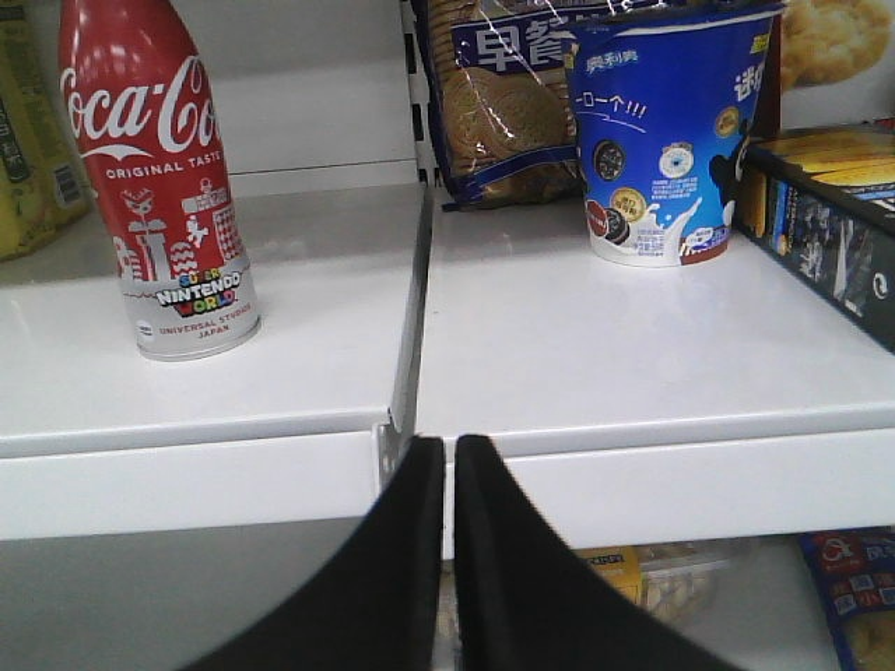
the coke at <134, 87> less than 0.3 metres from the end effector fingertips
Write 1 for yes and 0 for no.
1

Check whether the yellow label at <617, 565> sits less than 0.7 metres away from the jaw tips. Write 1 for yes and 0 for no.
1

